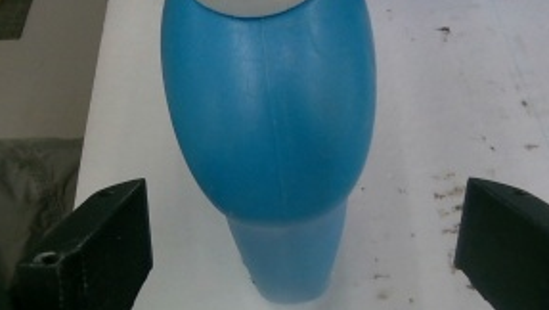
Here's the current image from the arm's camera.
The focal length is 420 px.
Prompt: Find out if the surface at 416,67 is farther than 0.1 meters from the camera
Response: Yes.

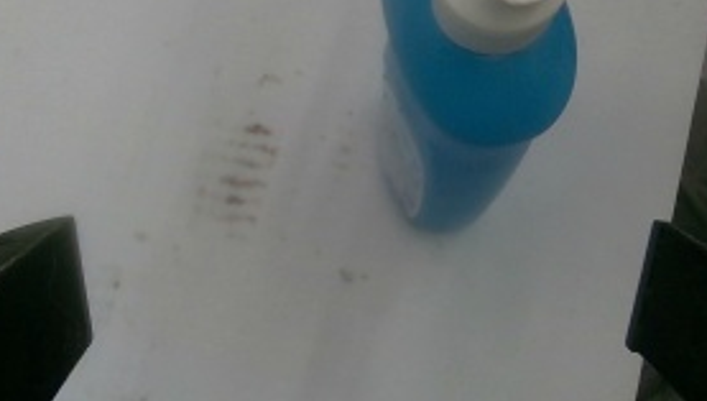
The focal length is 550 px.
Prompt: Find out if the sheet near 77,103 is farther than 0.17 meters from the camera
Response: Yes.

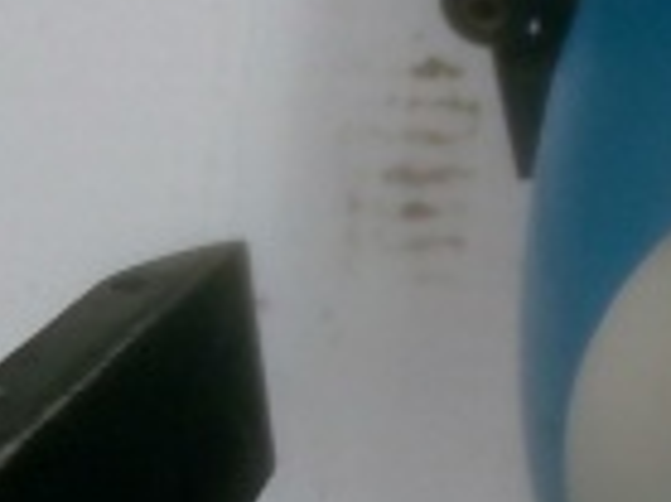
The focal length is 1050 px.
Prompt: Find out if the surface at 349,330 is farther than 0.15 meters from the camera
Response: Yes.

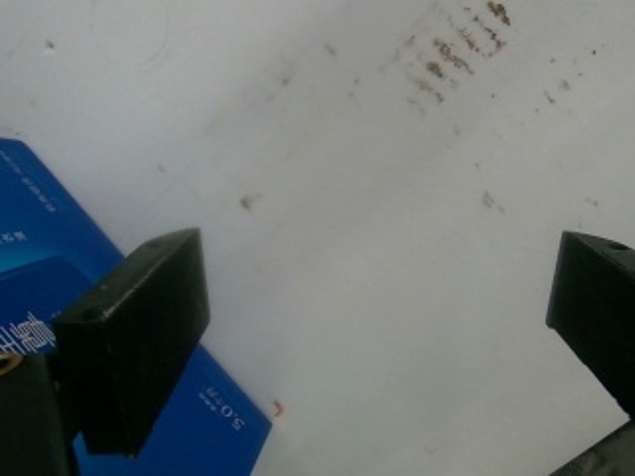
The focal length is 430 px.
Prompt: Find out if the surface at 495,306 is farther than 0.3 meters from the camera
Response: No.

